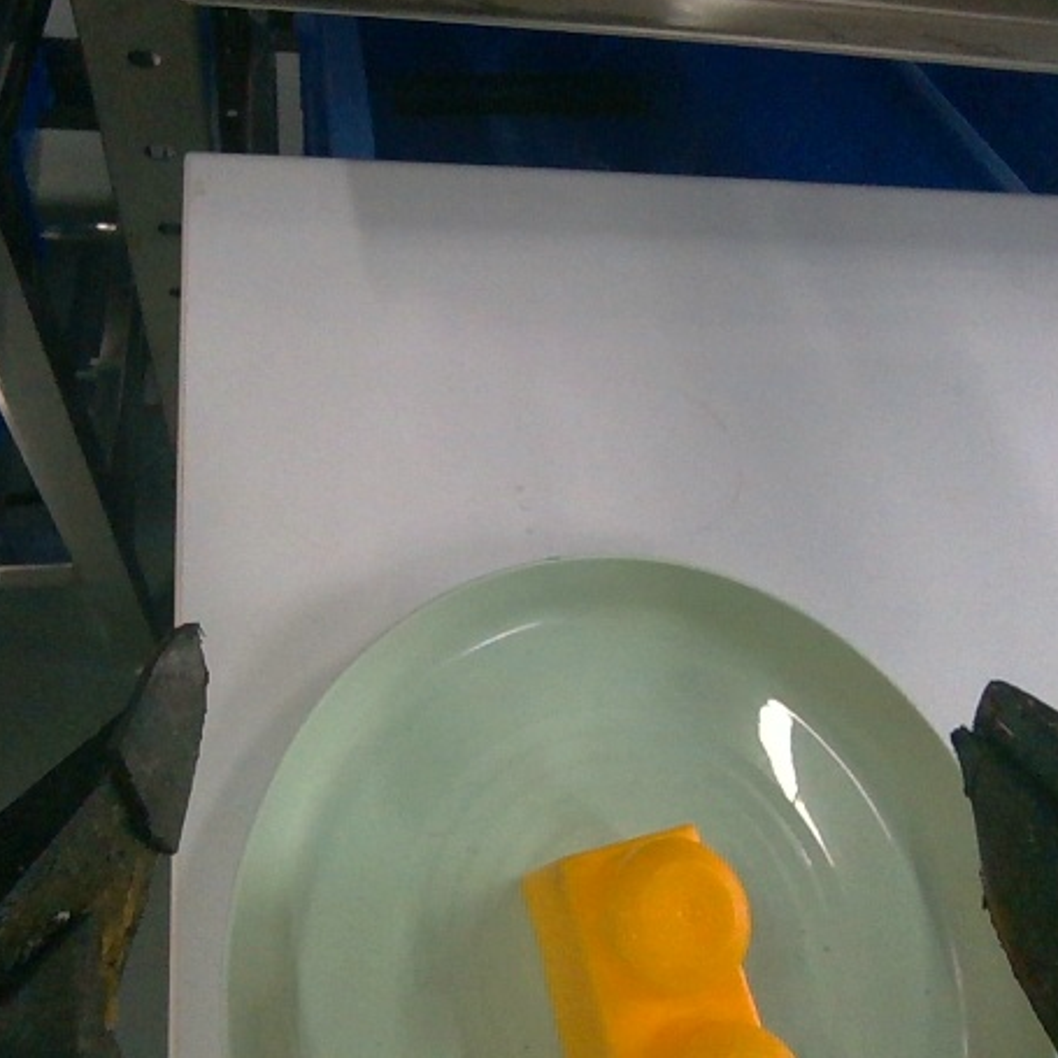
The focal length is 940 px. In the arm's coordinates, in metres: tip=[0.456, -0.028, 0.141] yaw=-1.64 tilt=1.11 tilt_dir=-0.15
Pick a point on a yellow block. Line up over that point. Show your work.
Yellow block: pixel (642, 919)
Spot straight below the gripper: (447, 929)
Offset right in the image ~ 0.029 m
Offset up in the image ~ -0.007 m
Image right, in the arm's axes = (cos(yaw), sin(yaw)) = (cos(-1.64), sin(-1.64)) = (-0.069, -0.998)
Image up, in the arm's axes = (-sin(yaw), cos(yaw)) = (0.998, -0.069)
Move = offset right * image right + offset up * image up = 0.029 * (-0.069, -0.998) + (-0.007) * (0.998, -0.069) = (-0.009, -0.028) m
New position = tip + move = (0.456, -0.028) + (-0.009, -0.028) = (0.447, -0.056) m
Distance to move = sqrt((-0.009)**2 + (-0.028)**2) = 0.029 m
Lined up to begin with (within 0.02 m)? 0.029 >= 0.02, so no
